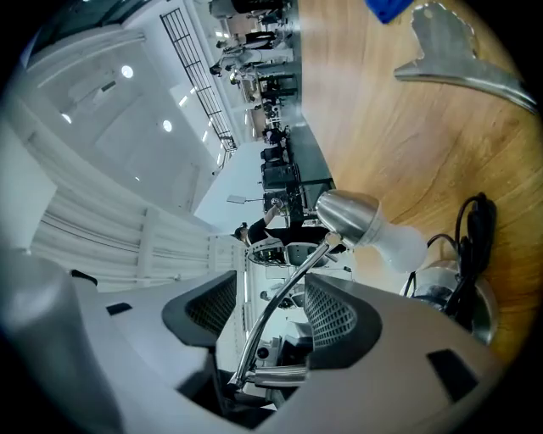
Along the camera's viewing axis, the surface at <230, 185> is 3982 millimeters out.
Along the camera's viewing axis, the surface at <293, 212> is 1358 millimeters out.
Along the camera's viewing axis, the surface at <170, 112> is 3783 millimeters out.
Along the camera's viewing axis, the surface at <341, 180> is 354 millimeters out.
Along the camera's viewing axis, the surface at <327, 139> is 386 millimeters out.
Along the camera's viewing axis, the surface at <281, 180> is 3498 millimeters out.
